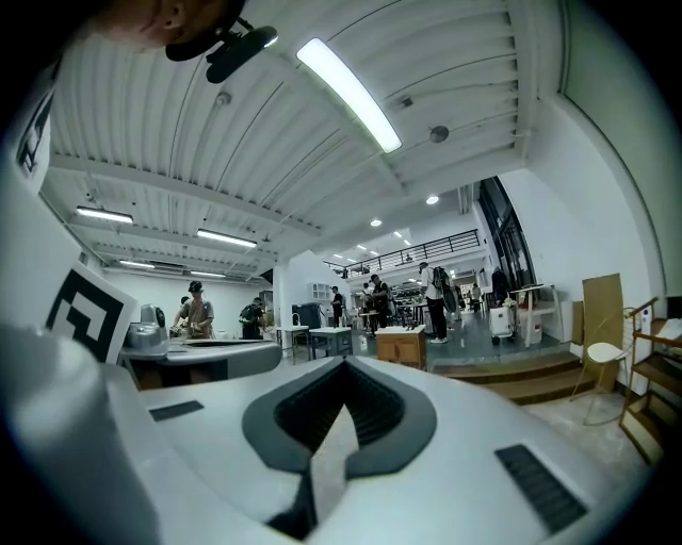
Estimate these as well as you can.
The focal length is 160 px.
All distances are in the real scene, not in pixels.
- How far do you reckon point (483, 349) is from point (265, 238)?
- roughly 4.06 m
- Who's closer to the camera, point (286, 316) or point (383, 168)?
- Going with point (383, 168).
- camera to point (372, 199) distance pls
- 2.64 m, roughly.
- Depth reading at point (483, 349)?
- 1.75 m from the camera.
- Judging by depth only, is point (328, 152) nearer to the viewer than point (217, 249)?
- Yes
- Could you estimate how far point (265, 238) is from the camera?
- Its depth is about 2.90 m.
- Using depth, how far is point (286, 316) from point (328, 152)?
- 3.70 m
